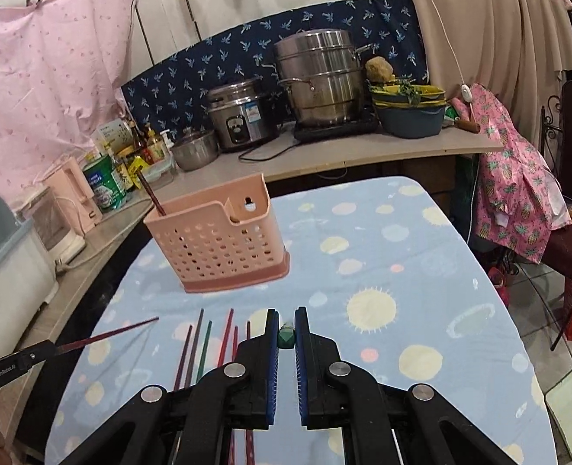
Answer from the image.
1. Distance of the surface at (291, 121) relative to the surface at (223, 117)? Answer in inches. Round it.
16
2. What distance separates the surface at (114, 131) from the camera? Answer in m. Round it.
1.04
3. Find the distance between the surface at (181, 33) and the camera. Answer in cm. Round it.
99
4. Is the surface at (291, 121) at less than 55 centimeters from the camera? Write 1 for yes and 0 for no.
0
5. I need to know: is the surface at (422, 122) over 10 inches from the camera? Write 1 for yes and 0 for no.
1
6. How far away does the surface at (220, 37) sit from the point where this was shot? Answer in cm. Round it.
93
